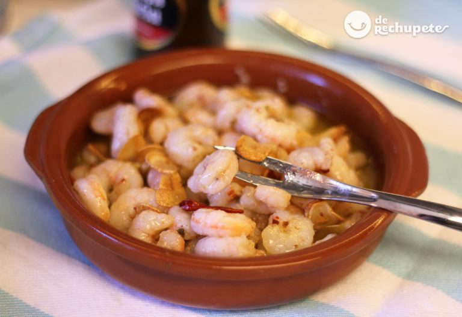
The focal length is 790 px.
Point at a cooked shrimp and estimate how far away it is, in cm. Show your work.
Location: (220, 223)
Edge pixels: (190, 220), (254, 227)
Size in pixels = √((254 - 190)² + (227 - 220)²) = 64 px
Physical size ≈ 2.5 cm
Distance from the camera = focal length × physical size / size in pixels = 790 × 2.5 / 64 = 30.9 cm
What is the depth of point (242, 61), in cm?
42.1
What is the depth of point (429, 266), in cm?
34.4
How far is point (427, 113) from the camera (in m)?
0.444
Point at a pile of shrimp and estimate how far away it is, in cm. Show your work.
Location: (197, 172)
Edge pixels: (77, 163), (375, 180)
Size in pixels = √((375 - 77)² + (180 - 163)²) = 298 px
Physical size ≈ 13.3 cm
Distance from the camera = focal length × physical size / size in pixels = 790 × 13.3 / 298 = 35.3 cm
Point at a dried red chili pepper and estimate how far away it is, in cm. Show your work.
Location: (200, 205)
Edge pixels: (180, 204), (243, 211)
Size in pixels = √((243 - 180)² + (211 - 204)²) = 63 px
Physical size ≈ 2.7 cm
Distance from the camera = focal length × physical size / size in pixels = 790 × 2.7 / 63 = 33.9 cm
